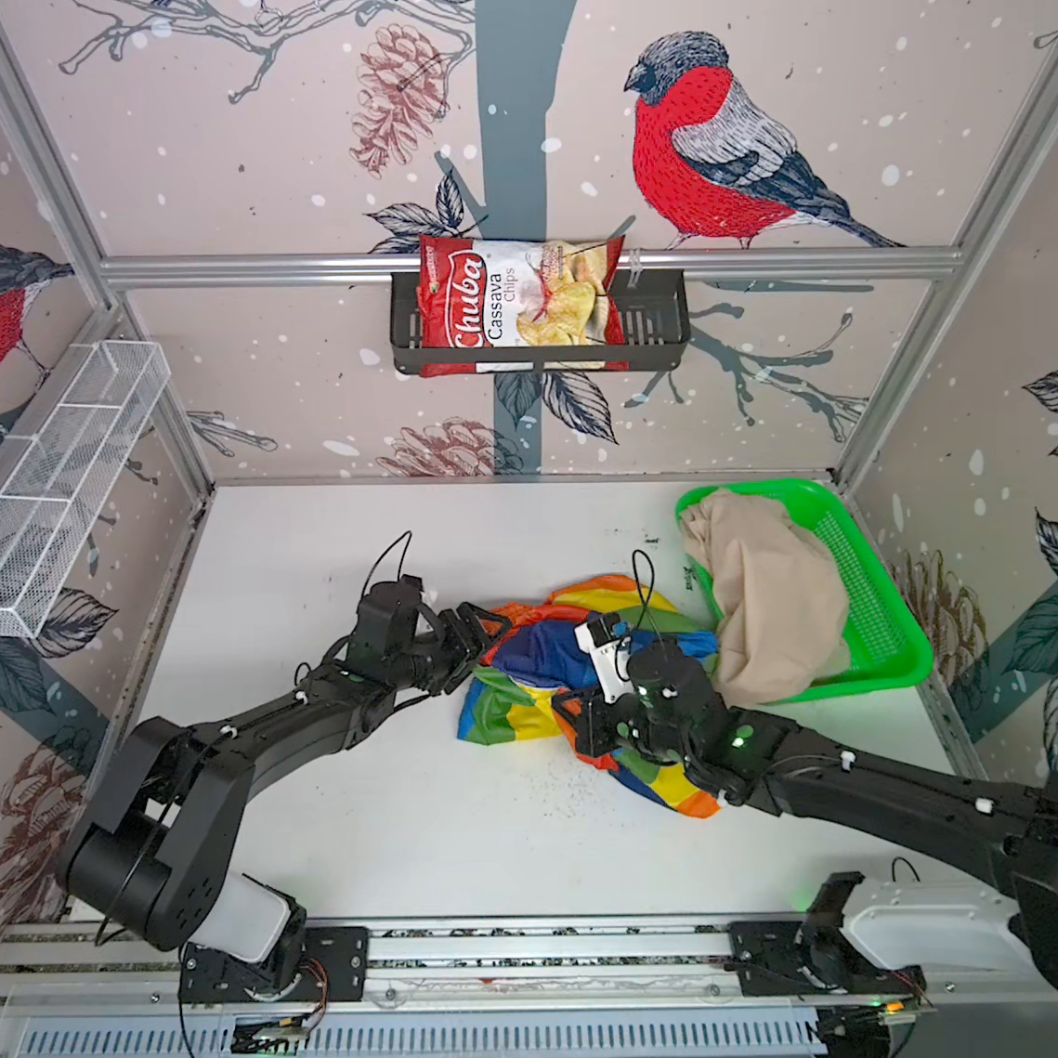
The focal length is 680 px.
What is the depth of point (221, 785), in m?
0.453
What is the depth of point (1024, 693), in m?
0.868
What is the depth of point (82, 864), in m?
0.445
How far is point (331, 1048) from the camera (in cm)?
70.0
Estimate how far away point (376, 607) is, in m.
0.696
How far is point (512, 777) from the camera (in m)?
0.888
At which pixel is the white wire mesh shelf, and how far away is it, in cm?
(49, 480), 81.0 cm
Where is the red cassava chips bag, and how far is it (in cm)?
(511, 314), 91.1 cm
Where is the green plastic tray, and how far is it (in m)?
(884, 646), 0.964 m
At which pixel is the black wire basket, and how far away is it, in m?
(652, 308), 0.980 m
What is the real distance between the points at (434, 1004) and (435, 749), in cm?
27.7
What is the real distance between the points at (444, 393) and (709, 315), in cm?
44.7
